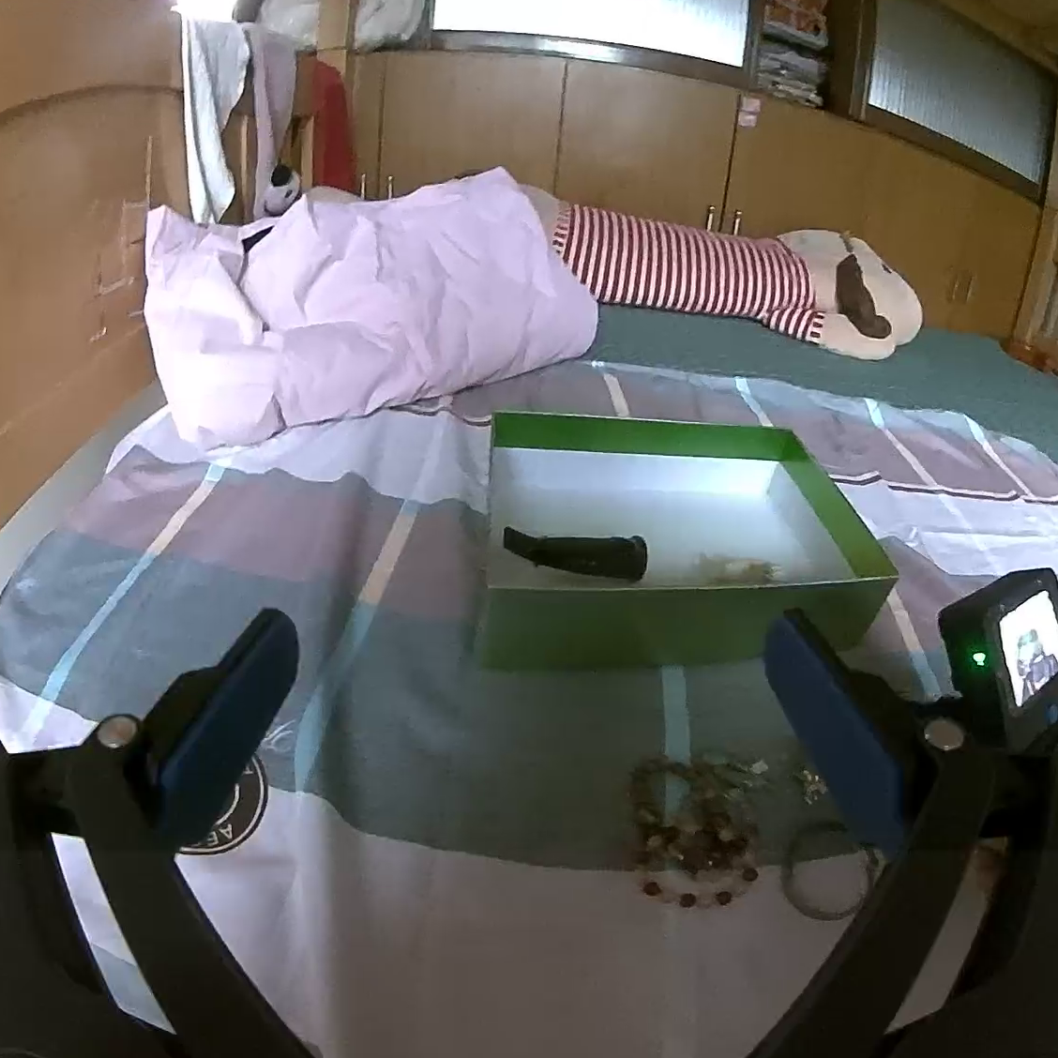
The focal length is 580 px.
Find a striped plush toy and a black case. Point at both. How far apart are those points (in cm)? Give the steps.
Striped plush toy: pixel (716, 270), depth ≈ 99.7 cm
Black case: pixel (576, 554), depth ≈ 40.6 cm
Offset across the image ≈ 51.2 cm
Depth offset = 99.7 - 40.6 = 59.1 cm
Straight-line distance = √(offset across the image² + depth offset²) = √(51.2² + 59.1²) = 78.2 cm
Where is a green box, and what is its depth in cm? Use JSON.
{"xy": [677, 618], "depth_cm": 31.9}
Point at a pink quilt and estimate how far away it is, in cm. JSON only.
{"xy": [360, 313], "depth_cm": 57.4}
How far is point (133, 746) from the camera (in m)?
0.061
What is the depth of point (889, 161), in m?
1.074
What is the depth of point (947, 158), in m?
1.073
